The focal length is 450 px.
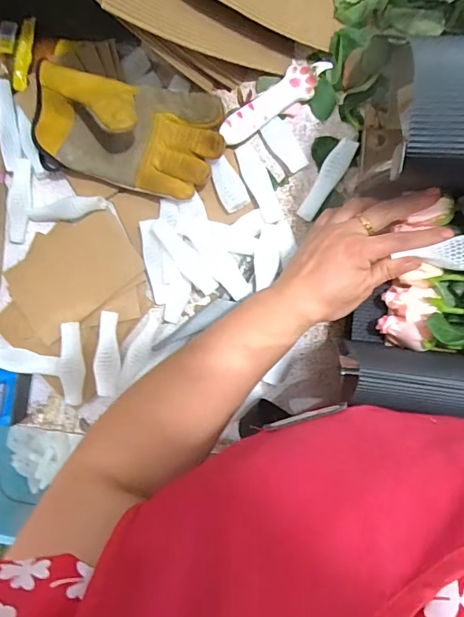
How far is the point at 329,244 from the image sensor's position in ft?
1.229

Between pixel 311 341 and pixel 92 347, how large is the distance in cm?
24.2

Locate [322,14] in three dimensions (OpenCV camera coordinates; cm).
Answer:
(8.7, -28.4, 43.3)

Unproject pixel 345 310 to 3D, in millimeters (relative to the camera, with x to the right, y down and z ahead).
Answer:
(97, 2, 383)

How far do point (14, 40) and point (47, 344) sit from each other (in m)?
0.328

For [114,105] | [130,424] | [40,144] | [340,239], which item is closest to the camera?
[130,424]

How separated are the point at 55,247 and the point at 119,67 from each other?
20.6 cm

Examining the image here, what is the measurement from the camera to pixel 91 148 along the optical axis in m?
0.462

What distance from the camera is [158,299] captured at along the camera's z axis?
48.3cm

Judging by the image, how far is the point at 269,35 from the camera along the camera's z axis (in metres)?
0.430

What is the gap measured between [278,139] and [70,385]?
0.350 meters

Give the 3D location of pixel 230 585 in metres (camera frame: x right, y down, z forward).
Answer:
(0.000, 0.098, 0.157)

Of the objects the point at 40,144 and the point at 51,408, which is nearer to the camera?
the point at 40,144

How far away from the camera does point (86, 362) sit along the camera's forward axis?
19.53 inches

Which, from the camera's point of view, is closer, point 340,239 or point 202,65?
point 340,239

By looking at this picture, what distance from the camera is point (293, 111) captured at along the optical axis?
0.465 meters

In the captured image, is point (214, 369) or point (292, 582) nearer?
point (292, 582)

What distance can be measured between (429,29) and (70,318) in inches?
18.09

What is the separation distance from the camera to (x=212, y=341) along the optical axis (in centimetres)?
35.0

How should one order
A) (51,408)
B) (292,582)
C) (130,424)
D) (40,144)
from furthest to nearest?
(51,408) → (40,144) → (130,424) → (292,582)

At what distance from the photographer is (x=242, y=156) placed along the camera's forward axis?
0.468 meters

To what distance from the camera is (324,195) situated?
457 mm

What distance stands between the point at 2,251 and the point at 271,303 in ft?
1.123
